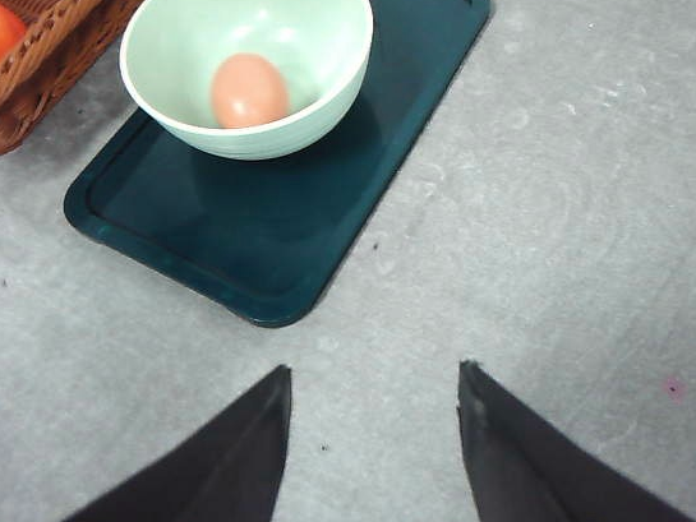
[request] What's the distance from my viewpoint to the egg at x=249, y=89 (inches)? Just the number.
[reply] 12.0
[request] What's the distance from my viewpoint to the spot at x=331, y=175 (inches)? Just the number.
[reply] 13.0
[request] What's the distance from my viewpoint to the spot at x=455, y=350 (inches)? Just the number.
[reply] 11.2
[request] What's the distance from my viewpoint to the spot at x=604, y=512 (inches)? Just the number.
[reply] 2.8
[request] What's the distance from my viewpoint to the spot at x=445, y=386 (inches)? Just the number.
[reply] 10.9
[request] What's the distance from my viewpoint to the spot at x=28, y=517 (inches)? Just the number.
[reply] 10.7
